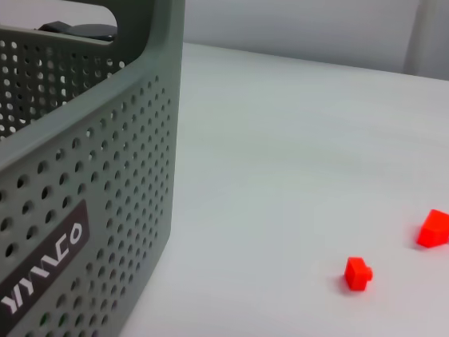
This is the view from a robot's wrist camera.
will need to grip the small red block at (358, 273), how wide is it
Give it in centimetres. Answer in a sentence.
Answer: The true width of the small red block at (358, 273) is 1.8 cm.
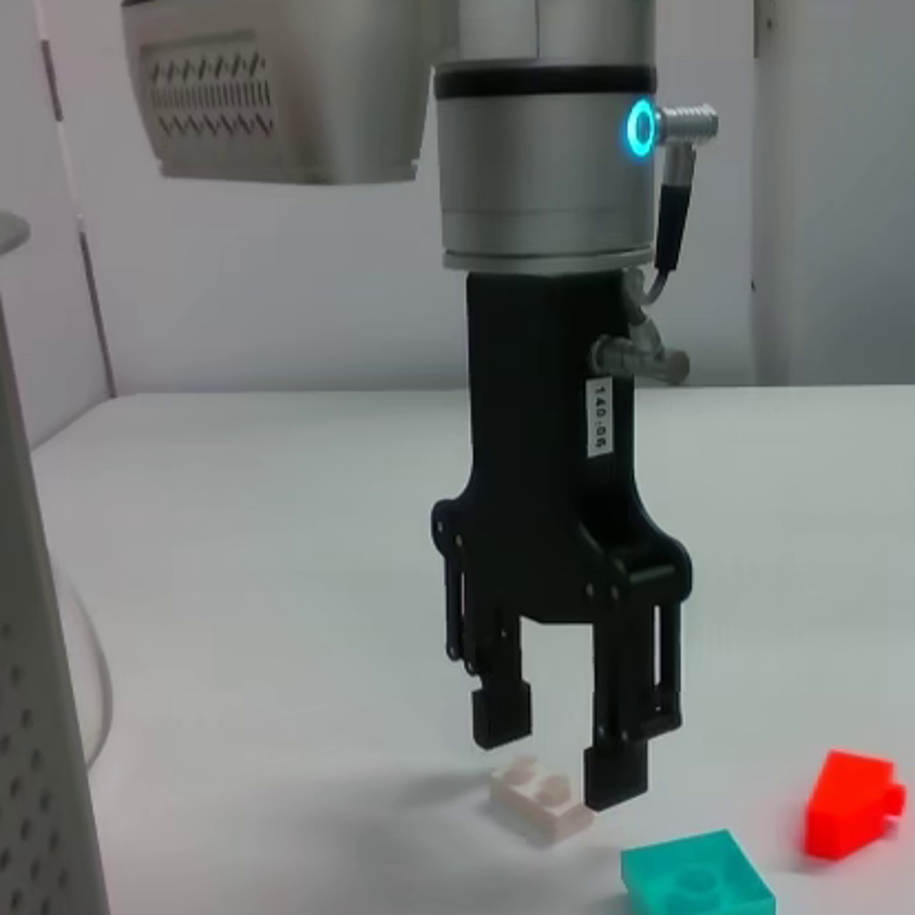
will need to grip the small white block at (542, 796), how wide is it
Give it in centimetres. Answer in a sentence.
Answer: The true width of the small white block at (542, 796) is 1.7 cm.
